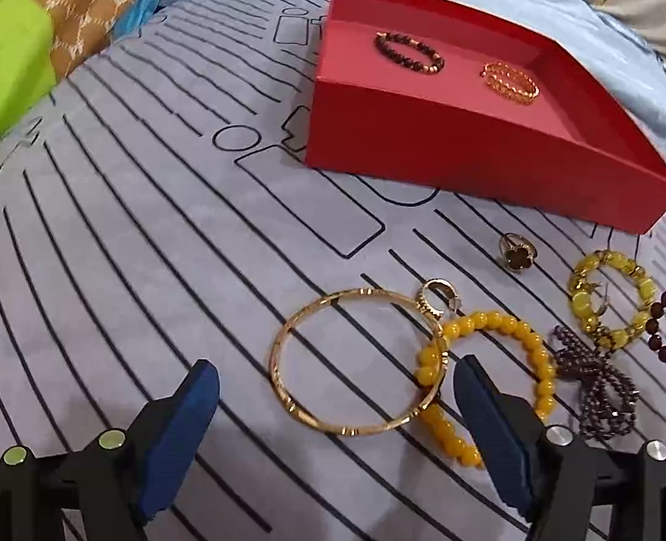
pixel (305,189) vs pixel (247,435) depth delta ... 6.0 cm
camera-to-pixel (499,328) distance ... 14.6 cm
depth of pixel (200,52) ... 23.8 cm
